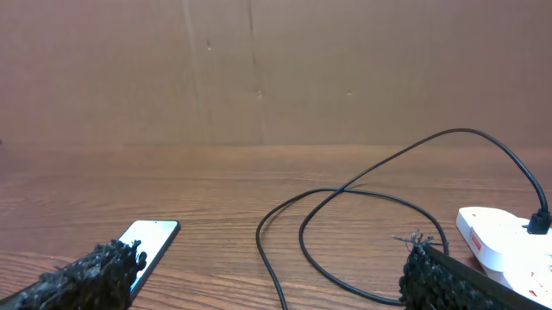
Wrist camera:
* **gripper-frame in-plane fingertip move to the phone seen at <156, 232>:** left: 16.5 centimetres, then down: 19.1 centimetres
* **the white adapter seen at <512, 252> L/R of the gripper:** right
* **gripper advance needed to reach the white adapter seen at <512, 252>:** 12.4 centimetres
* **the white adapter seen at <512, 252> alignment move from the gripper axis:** right: 21.9 centimetres, then down: 11.8 centimetres
